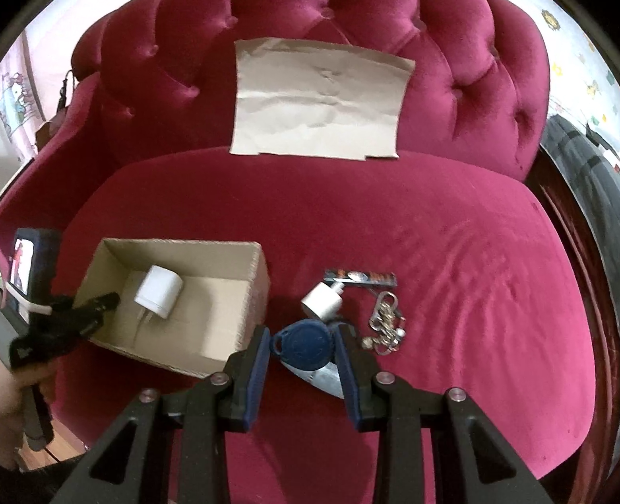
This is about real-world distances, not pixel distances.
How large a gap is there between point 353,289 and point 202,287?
170 mm

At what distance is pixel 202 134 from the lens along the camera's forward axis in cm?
44.7

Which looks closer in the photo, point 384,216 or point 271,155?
point 384,216

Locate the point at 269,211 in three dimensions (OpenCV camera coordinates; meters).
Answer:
(-0.055, -0.056, 0.327)

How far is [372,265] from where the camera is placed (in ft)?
0.902

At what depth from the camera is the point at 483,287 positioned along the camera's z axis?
254 millimetres

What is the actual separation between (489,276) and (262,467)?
0.345 meters

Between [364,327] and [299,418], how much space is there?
11.0 cm

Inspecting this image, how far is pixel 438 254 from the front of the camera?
0.282 m

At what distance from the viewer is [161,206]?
0.346 metres

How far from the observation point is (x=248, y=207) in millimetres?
333

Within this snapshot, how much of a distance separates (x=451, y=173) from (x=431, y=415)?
1.474 feet

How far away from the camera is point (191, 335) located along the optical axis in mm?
224

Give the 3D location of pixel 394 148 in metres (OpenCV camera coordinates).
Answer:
(0.160, -0.198, 0.413)

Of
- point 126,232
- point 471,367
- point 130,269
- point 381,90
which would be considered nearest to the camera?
point 471,367

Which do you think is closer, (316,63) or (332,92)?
(316,63)

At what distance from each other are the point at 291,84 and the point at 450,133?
32.5 cm

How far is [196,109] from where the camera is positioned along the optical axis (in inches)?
16.19

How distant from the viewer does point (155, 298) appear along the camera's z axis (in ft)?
0.723

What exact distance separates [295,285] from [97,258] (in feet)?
0.798

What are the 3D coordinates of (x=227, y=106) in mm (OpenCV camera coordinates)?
(-161, -295, 405)

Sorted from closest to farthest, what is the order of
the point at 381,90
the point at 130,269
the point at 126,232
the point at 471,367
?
1. the point at 471,367
2. the point at 130,269
3. the point at 126,232
4. the point at 381,90
